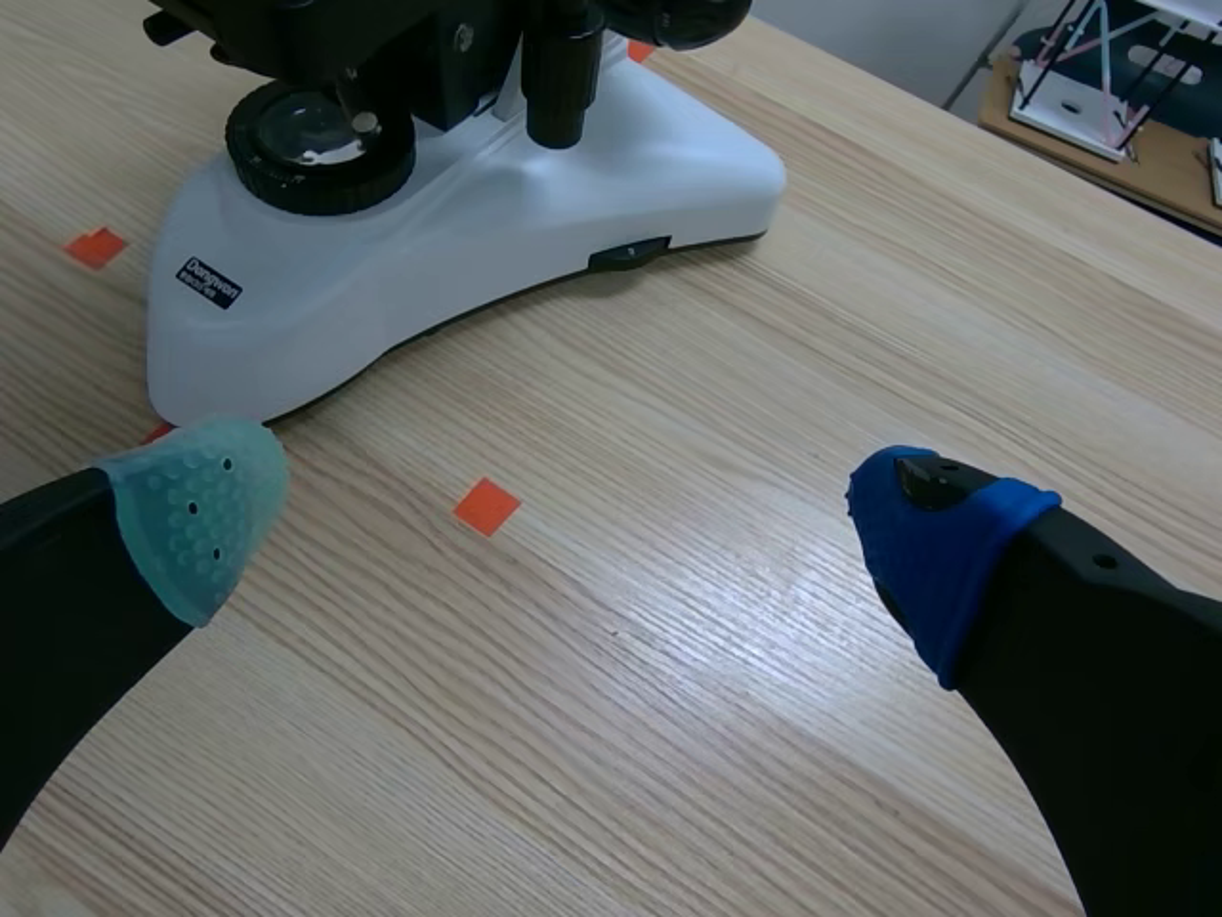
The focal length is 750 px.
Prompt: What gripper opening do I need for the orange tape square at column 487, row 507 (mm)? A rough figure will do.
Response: 19

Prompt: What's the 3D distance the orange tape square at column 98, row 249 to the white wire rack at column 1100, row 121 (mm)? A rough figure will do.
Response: 1131

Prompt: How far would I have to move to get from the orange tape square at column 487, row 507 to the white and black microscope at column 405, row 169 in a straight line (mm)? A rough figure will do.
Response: 130

